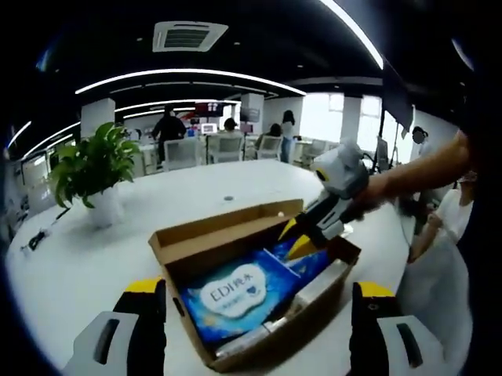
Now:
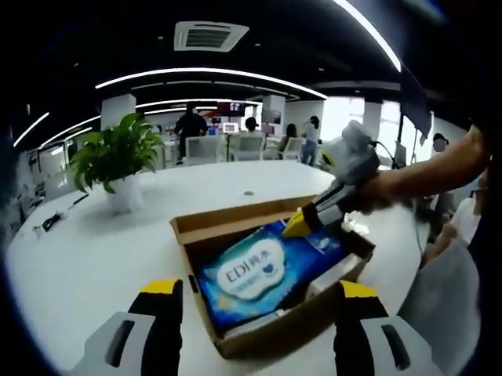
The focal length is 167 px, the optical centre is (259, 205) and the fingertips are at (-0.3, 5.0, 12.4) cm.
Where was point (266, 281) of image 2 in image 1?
[250, 301]
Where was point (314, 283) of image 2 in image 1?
[300, 295]
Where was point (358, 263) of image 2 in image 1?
[345, 269]
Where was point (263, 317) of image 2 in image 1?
[250, 332]
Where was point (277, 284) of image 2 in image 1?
[260, 304]
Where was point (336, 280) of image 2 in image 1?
[324, 290]
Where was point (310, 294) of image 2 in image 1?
[295, 308]
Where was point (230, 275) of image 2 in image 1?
[215, 294]
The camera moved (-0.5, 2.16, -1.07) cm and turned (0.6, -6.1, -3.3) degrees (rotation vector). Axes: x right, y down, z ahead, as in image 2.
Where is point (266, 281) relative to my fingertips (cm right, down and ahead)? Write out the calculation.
Match in image 1: (250, 301)
Lens distortion: too large to triangulate
Estimated depth ≈ 21.6 cm
Right of the camera ≈ 1.0 cm
Down from the camera ≈ 10.6 cm
From the fingertips = (right, down, depth) − fingertips = (1.0, 10.6, 21.6) − (-0.3, 5.0, 12.4) = (1.3, 5.6, 9.2) cm
Is that point where the fingertips would close? no
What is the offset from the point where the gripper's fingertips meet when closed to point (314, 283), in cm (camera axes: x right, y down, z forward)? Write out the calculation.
Match in image 1: (300, 295)
Lens distortion: too large to triangulate
Estimated depth ≈ 20.4 cm
Right of the camera ≈ 7.6 cm
Down from the camera ≈ 10.8 cm
From the fingertips = (right, down, depth) − fingertips = (7.6, 10.8, 20.4) − (-0.3, 5.0, 12.4) = (7.9, 5.8, 8.0) cm
Is that point where the fingertips would close? no
